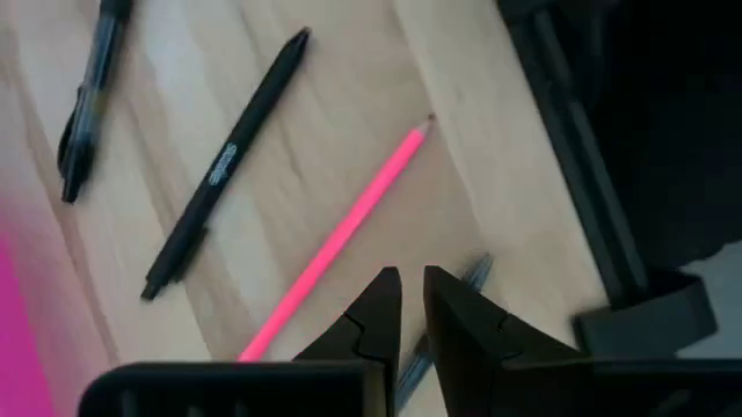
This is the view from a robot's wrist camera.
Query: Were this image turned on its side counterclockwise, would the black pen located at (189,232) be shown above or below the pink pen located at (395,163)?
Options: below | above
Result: below
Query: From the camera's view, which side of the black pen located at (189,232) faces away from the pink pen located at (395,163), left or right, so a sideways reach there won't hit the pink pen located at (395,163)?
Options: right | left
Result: left
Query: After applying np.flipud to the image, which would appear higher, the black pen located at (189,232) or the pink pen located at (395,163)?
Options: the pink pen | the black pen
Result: the black pen
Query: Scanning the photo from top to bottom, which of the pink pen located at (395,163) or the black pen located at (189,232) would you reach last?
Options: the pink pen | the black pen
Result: the black pen
